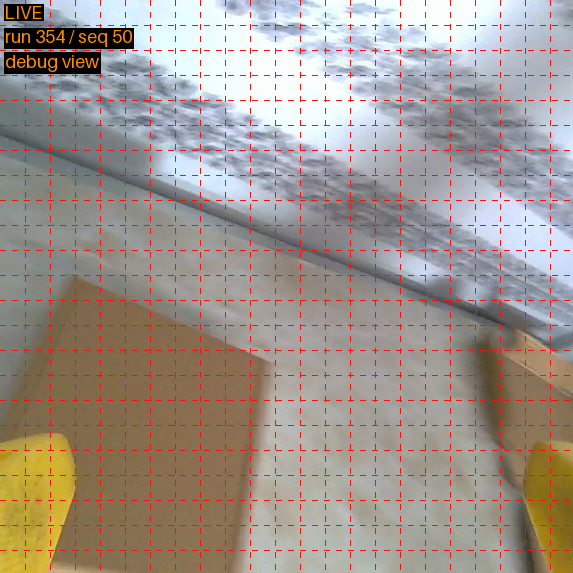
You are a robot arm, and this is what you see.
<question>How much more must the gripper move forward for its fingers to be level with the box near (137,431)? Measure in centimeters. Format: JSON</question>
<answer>{"answer_cm": 13.9}</answer>
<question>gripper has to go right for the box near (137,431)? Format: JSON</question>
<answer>{"answer": false}</answer>
